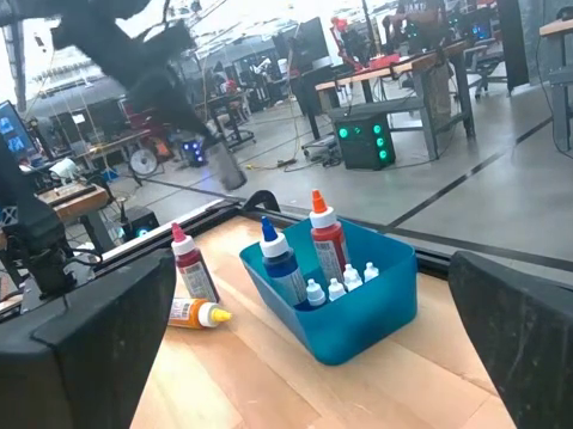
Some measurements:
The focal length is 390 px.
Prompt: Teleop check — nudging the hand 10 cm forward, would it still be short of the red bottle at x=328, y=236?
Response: Yes.

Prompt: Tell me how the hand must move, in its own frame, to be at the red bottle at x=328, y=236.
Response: Move 4.0 cm to the right, 9.9 cm down and 25.8 cm forward.

